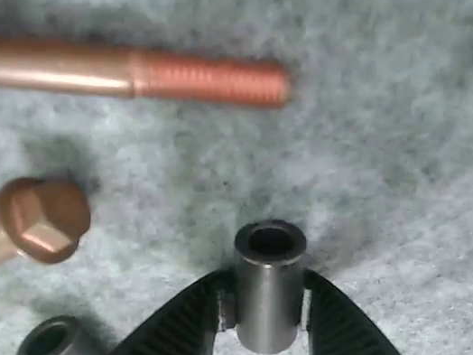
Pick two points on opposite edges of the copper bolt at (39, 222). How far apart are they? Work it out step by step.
Actual size ≈ 1.7 cm
Endpoints: (39, 181), (39, 261)
Apparent size = 261 - 181 = 80 px
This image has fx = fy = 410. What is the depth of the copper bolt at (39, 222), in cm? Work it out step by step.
Depth = focal length · actual size / apparent size = 410 · 1.7 / 80 = 8.7 cm
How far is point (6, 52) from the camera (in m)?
0.07
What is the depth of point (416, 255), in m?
0.12
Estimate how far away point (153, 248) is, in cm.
11.0
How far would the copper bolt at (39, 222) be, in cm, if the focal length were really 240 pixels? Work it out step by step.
Depth = focal length · actual size / apparent size = 240 · 1.7 / 80 = 5.1 cm
